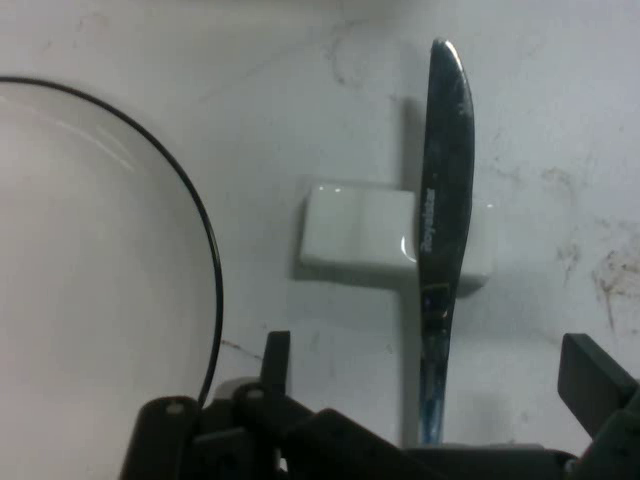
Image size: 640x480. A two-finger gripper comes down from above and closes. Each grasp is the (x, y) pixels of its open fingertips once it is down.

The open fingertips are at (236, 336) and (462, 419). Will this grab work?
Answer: No

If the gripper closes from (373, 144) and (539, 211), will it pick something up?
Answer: Yes

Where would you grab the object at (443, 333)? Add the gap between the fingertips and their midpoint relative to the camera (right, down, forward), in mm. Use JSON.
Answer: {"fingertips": [[294, 196], [511, 258]], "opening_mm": 85, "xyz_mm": [30, -5, 231]}

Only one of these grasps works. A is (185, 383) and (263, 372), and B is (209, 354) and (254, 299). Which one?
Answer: A

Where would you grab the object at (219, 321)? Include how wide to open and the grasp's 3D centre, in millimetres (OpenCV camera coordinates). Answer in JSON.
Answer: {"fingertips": [[198, 327], [266, 326]], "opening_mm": 26, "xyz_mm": [-32, 32, 220]}

